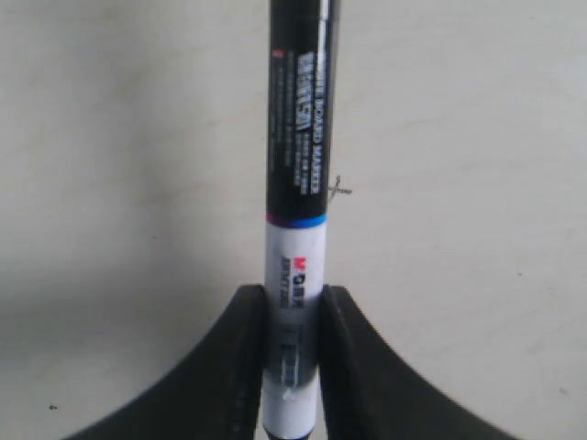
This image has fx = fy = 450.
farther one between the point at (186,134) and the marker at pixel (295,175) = the point at (186,134)
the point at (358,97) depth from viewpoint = 13 cm
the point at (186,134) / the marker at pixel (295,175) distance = 5 cm
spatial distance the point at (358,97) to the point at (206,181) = 5 cm
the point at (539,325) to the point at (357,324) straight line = 9 cm
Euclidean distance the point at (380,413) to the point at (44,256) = 11 cm
